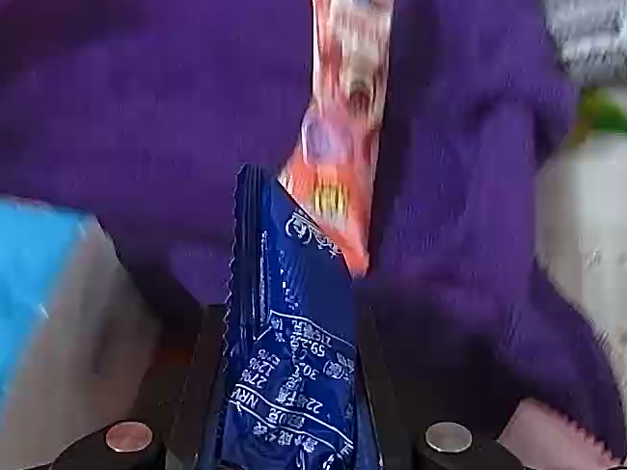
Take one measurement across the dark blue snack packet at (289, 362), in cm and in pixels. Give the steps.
Physical size ≈ 2.3 cm
Edge pixels: (221, 366), (359, 359)
Apparent size = sqrt((359 - 221)^2 + (366 - 359)^2) = 138 px
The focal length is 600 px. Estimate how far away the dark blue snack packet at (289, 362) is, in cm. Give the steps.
Depth = focal length * physical size / apparent size = 600 * 2.3 / 138 = 10.0 cm
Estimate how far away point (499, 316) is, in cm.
12.0
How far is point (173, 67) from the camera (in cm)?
23.3
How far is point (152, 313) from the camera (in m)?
0.152
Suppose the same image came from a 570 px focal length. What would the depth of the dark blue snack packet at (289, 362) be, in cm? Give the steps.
Depth = focal length * physical size / apparent size = 570 * 2.3 / 138 = 9.5 cm
